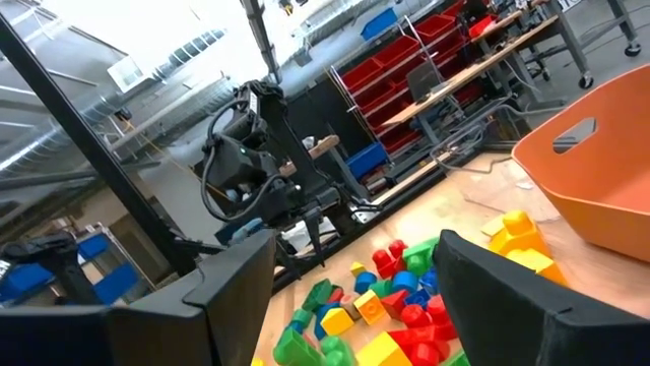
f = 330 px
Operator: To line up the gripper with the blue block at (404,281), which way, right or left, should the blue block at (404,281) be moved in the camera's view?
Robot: left
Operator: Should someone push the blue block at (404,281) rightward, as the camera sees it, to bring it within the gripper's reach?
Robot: no
